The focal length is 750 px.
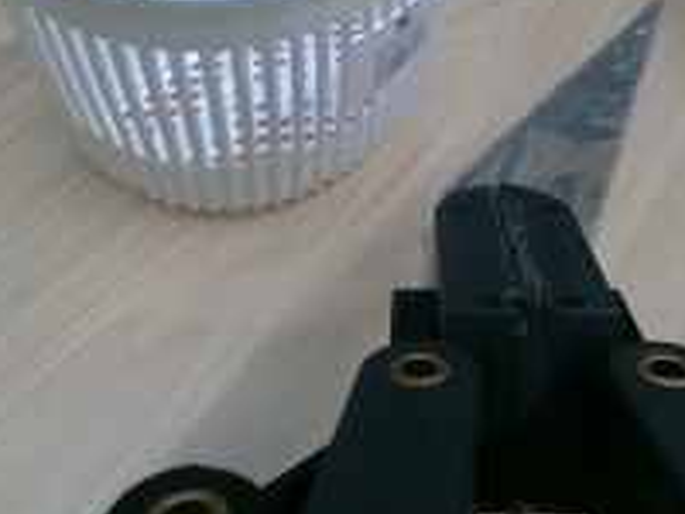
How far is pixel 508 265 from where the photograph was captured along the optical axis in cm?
9.3

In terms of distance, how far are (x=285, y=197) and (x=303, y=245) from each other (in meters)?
0.018

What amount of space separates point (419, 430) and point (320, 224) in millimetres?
206

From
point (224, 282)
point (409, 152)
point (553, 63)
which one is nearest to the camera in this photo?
point (224, 282)

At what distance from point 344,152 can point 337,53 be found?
0.167ft

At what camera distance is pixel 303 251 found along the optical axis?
264mm

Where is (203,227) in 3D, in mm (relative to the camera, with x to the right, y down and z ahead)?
(-48, -11, 270)

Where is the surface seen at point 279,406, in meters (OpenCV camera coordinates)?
(-0.018, 0.045, 0.235)

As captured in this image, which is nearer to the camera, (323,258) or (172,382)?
(172,382)

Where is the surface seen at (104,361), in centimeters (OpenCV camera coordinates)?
(-7.2, 3.2, 24.2)

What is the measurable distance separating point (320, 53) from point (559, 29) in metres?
0.170

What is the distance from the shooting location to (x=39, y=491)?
0.222 meters

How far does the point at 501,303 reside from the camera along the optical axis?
0.085 meters

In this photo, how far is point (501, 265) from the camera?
0.304 feet

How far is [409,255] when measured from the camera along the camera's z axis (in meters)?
0.264

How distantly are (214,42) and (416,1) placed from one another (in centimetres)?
6.9

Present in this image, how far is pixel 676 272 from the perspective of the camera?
26.0 centimetres

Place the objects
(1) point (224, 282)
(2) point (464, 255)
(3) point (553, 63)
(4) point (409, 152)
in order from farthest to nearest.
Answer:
(3) point (553, 63)
(4) point (409, 152)
(1) point (224, 282)
(2) point (464, 255)

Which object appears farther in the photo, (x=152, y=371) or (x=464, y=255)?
(x=152, y=371)

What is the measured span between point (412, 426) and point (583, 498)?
0.097ft

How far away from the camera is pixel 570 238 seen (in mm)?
104

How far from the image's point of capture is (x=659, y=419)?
2.56 inches

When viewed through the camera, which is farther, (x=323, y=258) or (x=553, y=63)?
(x=553, y=63)
